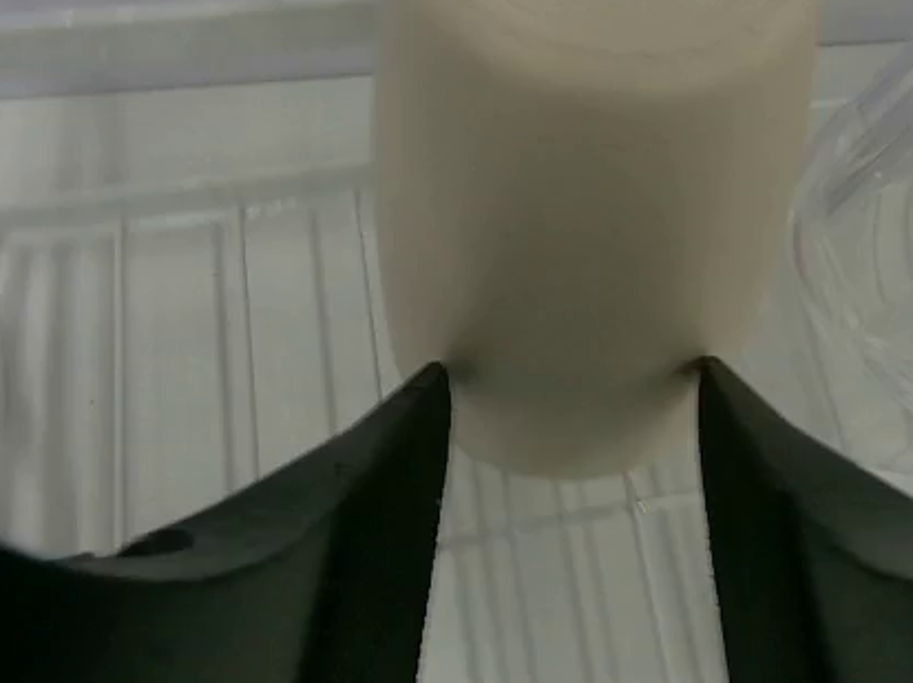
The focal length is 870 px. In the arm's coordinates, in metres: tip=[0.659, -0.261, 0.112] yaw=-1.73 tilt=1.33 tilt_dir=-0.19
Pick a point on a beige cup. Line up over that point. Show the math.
Beige cup: pixel (595, 62)
Where the gripper would land: (566, 379)
Gap right in the picture ≈ -0.005 m, ignoring height (the point only appears right of the landing spot because of the viewpoint)
Gap up in the picture ≈ 0.015 m
Picture right, in the arm's axes = (cos(yaw), sin(yaw)) = (cos(-1.73), sin(-1.73)) = (-0.159, -0.987)
Picture up, in the arm's axes = (-sin(yaw), cos(yaw)) = (0.987, -0.159)
Move = gap right × picture right + gap up × picture up = -0.005 × (-0.159, -0.987) + 0.015 × (0.987, -0.159) = (0.016, 0.003) m
Goal = tip + move = (0.659, -0.261) + (0.016, 0.003) = (0.675, -0.258) m
Length of the move = √(0.016² + 0.003²) = 0.016 m
Already lined up (within 0.02 m)? 0.016 < 0.02, so yes
